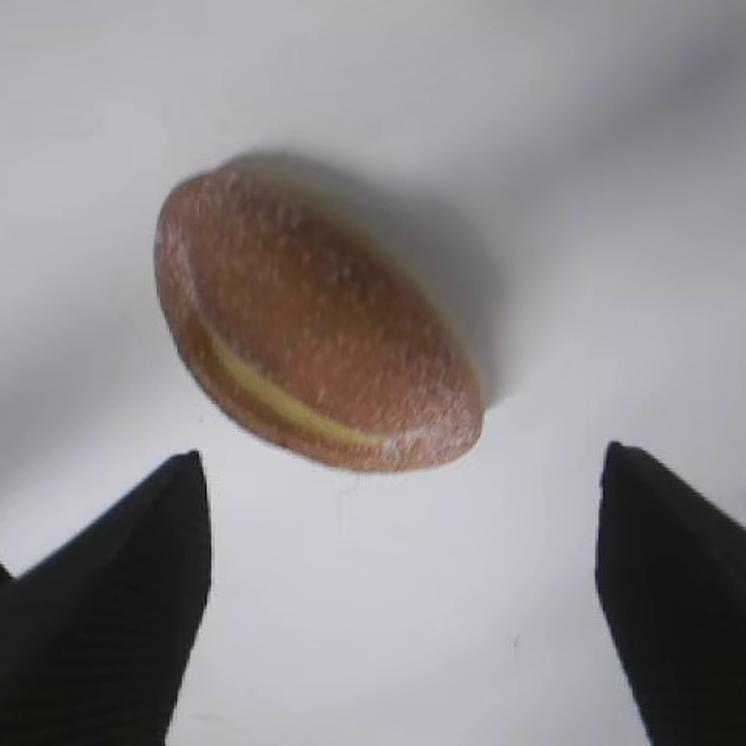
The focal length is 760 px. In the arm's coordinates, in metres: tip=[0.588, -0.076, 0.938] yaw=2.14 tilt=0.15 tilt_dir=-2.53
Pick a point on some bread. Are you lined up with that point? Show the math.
Bread: pixel (313, 327)
Going straight down, the gripper lands at: (398, 367)
Gap right in the image ≈ -0.020 m
Gap up in the image ≈ 0.011 m
Image right, in the arm's axes = (cos(yaw), sin(yaw)) = (cos(2.14), sin(2.14)) = (-0.539, 0.842)
Image up, in the arm's axes = (-sin(yaw), cos(yaw)) = (-0.842, -0.539)
Move = gap right × image right + gap up × image up = -0.020 × (-0.539, 0.842) + 0.011 × (-0.842, -0.539) = (0.002, -0.023) m
New position = tip + move = (0.588, -0.076) + (0.002, -0.023) = (0.590, -0.099) m
Distance to move = √(0.002² + (-0.023)²) = 0.023 m
Lined up (within 0.02 m)? 0.023 ≥ 0.02, so no
